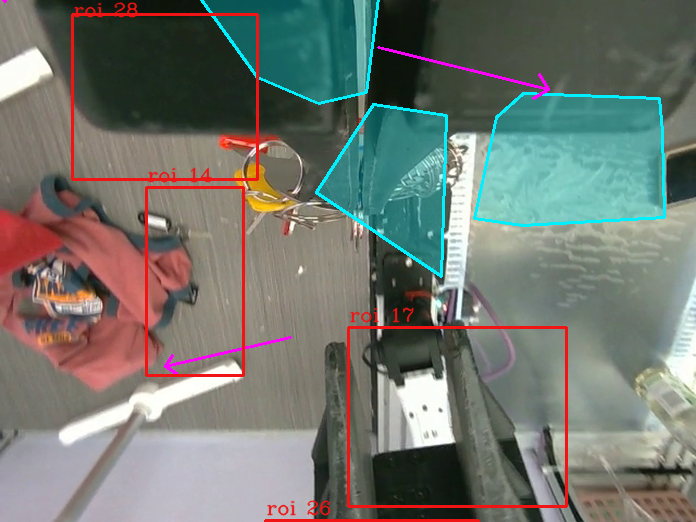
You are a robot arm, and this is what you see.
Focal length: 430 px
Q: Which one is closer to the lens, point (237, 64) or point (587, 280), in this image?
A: Point (237, 64).
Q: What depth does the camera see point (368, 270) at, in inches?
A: Around 24.5 in.
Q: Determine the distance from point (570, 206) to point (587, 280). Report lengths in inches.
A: Around 4.8 in.
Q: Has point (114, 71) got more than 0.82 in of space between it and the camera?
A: Yes.
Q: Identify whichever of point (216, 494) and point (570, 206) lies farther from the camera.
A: Point (216, 494).
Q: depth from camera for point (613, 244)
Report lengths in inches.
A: Around 23.4 in.
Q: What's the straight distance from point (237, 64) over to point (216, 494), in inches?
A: Around 33.0 in.
